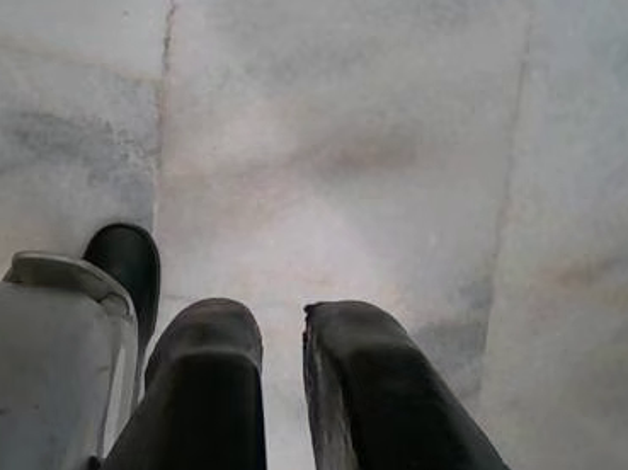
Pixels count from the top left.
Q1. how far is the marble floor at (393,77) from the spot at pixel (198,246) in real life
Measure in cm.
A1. 23.6 cm.

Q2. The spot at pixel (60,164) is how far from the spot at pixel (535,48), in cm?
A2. 44.9 cm.

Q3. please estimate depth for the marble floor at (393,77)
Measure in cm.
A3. 64.5 cm.

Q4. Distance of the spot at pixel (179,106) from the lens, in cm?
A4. 61.0 cm.

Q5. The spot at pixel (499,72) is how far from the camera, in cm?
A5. 66.4 cm.

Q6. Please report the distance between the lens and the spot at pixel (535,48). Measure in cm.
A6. 66.8 cm.

